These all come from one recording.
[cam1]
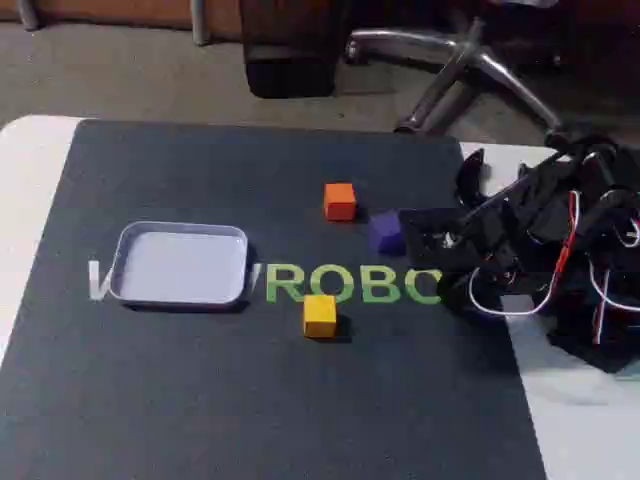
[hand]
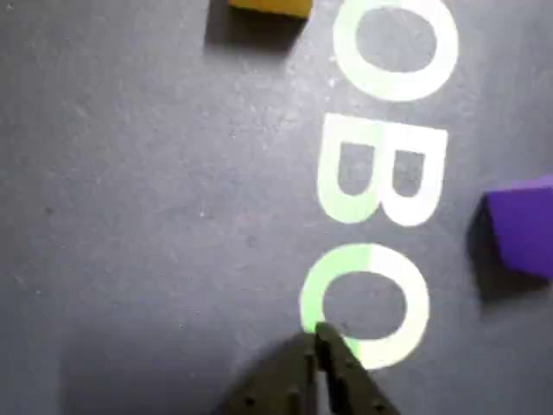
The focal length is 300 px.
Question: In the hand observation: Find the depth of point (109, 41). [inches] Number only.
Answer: 3.3

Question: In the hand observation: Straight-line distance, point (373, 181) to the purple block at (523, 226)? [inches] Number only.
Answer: 1.7

